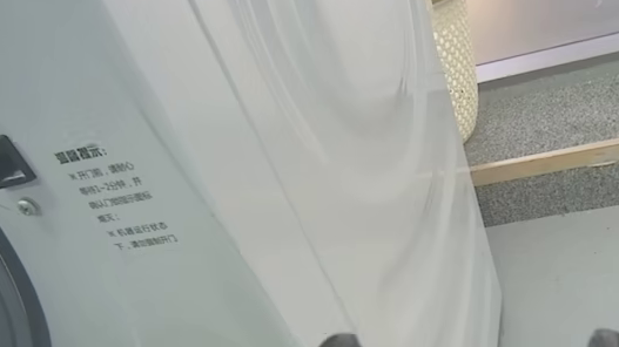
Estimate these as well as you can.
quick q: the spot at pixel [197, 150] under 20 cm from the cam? no
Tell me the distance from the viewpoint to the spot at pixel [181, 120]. Its depth is about 24.8 cm.
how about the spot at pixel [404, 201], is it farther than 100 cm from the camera no
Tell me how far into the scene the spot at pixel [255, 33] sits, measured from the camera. Roughly 30.7 cm.
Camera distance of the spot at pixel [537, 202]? Looks like 94.1 cm.
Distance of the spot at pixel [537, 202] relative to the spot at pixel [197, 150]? It's about 80.9 cm.
